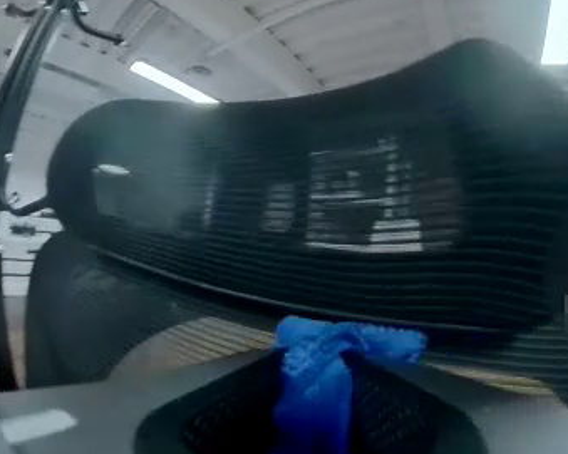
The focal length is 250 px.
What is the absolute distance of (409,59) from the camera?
2.05 meters

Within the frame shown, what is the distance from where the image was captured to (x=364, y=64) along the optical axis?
2312mm

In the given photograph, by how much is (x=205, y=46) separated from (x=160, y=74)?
68.1cm

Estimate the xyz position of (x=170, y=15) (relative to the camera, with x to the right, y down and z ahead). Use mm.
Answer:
(-1129, -1971, 1909)

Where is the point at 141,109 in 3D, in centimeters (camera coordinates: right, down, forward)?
(-12.9, -10.3, 20.3)

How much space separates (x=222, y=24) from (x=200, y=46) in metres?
0.83

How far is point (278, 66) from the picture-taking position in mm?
2238

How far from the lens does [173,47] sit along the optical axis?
7.822 ft

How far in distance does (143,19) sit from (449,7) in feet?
9.01

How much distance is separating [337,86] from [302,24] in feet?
3.31

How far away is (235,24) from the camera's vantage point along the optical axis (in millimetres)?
1780

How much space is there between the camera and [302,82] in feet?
8.37

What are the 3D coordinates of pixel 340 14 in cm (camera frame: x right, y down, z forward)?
(43.5, -180.9, 173.0)

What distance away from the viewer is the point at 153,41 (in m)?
2.27

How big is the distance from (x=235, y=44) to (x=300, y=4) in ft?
2.11

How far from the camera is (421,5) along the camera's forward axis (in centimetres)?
141.7

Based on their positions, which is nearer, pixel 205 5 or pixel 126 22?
pixel 205 5

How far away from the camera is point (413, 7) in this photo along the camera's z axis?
145.8 centimetres

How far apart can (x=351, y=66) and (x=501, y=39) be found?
4.948 feet
